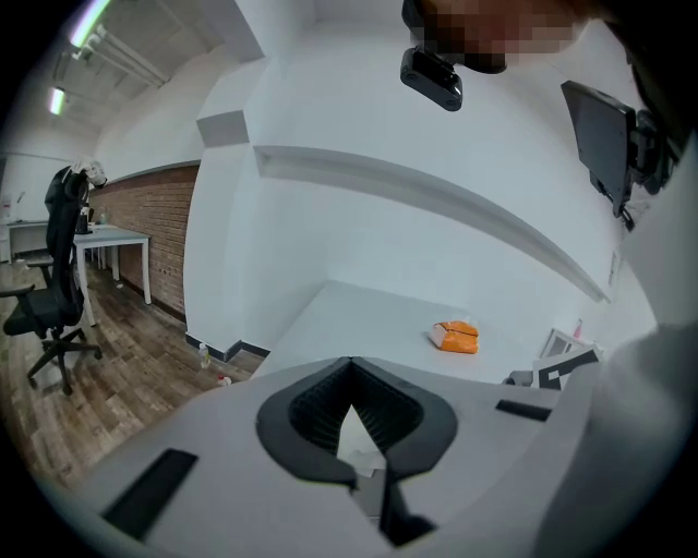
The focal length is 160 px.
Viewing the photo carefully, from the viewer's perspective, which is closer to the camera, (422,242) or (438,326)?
(438,326)

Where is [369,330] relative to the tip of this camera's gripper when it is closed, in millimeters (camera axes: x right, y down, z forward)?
(56, 111, 379)

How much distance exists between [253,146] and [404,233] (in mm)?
1076

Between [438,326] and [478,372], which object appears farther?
[438,326]

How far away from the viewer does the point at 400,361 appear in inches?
14.41

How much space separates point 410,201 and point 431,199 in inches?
5.57

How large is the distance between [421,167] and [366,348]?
923 millimetres

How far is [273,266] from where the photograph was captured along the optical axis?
1.041 m

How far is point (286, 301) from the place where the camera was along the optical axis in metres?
1.078

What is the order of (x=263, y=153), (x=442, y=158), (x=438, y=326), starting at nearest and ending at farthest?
(x=438, y=326)
(x=442, y=158)
(x=263, y=153)

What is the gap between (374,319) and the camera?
0.578 metres

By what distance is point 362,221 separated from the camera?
0.971m

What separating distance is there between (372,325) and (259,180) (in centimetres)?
112.8

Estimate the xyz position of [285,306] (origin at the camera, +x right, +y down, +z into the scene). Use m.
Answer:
(-0.436, 0.204, 1.085)

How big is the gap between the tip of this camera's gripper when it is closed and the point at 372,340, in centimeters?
35.6

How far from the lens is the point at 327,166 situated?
2.995 ft

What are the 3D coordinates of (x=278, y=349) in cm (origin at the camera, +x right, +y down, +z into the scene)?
(-14.8, 15.3, 31.8)

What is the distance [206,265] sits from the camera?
2.822ft

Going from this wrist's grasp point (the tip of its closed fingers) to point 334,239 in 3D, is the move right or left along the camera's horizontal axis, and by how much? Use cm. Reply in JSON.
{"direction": "left", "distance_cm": 9.5}

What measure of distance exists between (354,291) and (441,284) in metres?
0.599

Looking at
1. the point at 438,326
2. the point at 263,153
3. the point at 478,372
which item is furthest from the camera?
the point at 263,153

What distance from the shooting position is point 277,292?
107.0 cm

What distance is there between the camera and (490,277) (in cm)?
99.1

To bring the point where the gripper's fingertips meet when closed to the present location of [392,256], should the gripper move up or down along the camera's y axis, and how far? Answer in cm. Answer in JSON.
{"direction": "up", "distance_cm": 18.3}

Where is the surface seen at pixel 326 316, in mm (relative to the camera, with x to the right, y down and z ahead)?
(-71, 128, 524)

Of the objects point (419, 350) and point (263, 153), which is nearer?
point (419, 350)

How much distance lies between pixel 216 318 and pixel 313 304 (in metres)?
0.858
